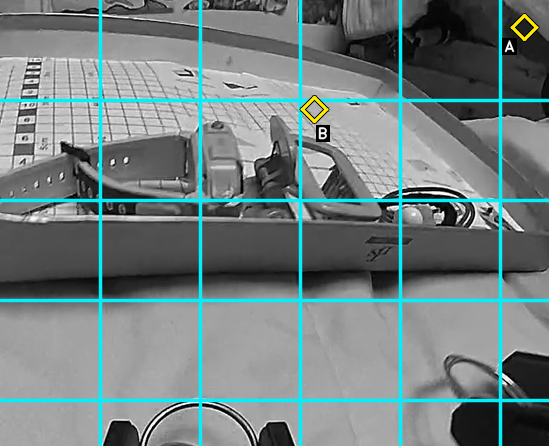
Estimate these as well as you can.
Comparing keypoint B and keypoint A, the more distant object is keypoint A.
